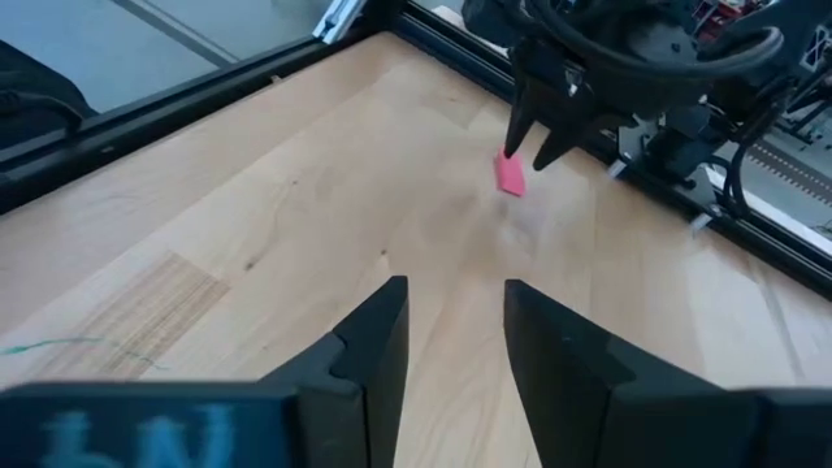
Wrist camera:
Along where the gripper points, the separation between its tips and the eraser at (511, 174) is 26 centimetres.
The left-right offset of the eraser at (511, 174) with respect to the end effector is 7 centimetres right.
